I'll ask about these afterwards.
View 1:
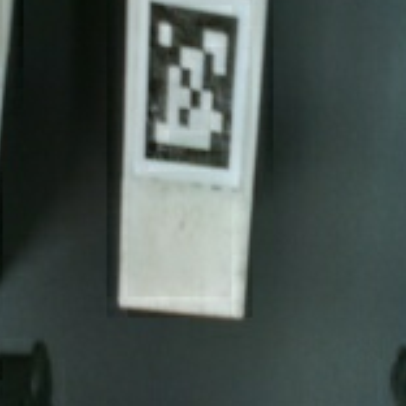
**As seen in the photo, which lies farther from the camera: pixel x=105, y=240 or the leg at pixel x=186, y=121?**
pixel x=105, y=240

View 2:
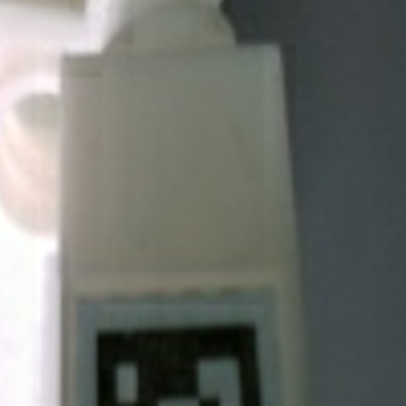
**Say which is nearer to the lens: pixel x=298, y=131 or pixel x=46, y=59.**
pixel x=46, y=59

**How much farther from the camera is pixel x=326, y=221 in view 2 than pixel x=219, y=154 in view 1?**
12.1 centimetres

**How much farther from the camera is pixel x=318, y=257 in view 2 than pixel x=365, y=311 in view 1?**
8.0 centimetres

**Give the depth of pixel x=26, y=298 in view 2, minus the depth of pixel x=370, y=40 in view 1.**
7.7 centimetres

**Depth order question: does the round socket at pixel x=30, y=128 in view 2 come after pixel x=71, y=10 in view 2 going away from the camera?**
yes

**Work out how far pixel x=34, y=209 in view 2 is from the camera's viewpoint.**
~16.0 centimetres

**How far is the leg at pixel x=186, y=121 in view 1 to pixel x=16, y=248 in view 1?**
~6.4 centimetres

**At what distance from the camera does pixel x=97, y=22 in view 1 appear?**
~11.6 centimetres

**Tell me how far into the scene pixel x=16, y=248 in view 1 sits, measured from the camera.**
~12.4 centimetres

